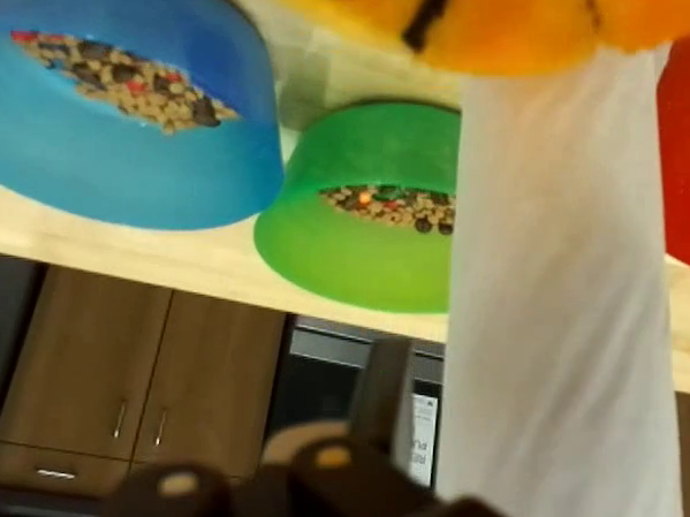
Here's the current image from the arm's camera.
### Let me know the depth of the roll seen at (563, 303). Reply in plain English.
Relative to the camera, the roll seen at (563, 303) sits at a depth of 18 cm.

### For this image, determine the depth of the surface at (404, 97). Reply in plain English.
The range from the camera to the surface at (404, 97) is 34 cm.

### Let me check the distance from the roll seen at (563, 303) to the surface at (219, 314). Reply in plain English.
A straight line from the roll seen at (563, 303) to the surface at (219, 314) would be 254 cm long.

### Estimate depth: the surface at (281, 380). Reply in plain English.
The z-distance from the camera to the surface at (281, 380) is 253 cm.

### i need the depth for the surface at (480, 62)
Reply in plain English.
In this image, the depth of the surface at (480, 62) is roughly 16 cm.

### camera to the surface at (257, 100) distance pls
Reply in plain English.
Seen from the camera, the surface at (257, 100) lies at a depth of 29 cm.

